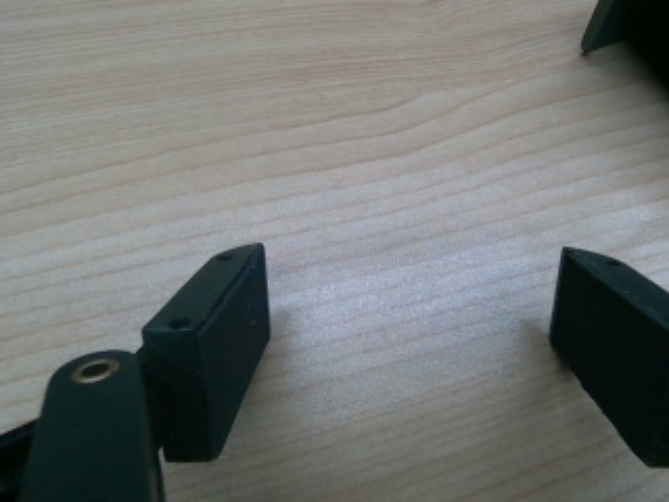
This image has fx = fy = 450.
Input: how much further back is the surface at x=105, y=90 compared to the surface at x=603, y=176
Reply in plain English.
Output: That's about 24 millimetres.
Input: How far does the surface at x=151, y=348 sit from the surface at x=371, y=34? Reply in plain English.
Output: Close to 138 millimetres.
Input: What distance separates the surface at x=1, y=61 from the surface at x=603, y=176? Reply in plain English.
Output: Just about 199 millimetres.
